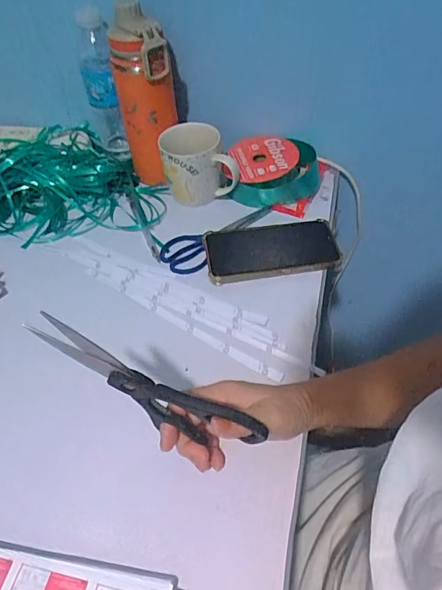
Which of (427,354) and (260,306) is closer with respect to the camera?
(427,354)

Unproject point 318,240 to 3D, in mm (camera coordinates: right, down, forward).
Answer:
(131, -74, 596)

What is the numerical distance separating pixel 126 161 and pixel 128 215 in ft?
0.381

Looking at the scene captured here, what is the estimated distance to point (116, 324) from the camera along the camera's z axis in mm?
517

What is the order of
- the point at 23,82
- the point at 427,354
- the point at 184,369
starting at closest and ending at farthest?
1. the point at 427,354
2. the point at 184,369
3. the point at 23,82

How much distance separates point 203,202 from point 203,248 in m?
0.106

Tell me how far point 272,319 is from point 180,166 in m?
0.244

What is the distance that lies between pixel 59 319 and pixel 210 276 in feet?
0.629

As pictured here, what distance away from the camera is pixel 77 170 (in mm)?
664

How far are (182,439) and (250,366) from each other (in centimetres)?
12.1

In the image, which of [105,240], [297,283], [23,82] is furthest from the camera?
[23,82]

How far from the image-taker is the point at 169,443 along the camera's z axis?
37.4 cm

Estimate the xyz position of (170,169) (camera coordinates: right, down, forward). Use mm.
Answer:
(-69, -172, 607)

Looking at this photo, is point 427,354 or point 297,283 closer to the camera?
point 427,354

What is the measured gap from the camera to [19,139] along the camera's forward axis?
752 mm

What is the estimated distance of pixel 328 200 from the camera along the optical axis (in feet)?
2.087

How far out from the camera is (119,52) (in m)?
0.556

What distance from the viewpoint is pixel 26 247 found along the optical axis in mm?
617

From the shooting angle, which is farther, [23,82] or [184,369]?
[23,82]

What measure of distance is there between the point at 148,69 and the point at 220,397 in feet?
1.368

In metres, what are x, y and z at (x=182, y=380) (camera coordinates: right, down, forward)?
(-0.041, 0.092, 0.473)

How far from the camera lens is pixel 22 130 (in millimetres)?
755

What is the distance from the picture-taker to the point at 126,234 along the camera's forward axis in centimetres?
61.3
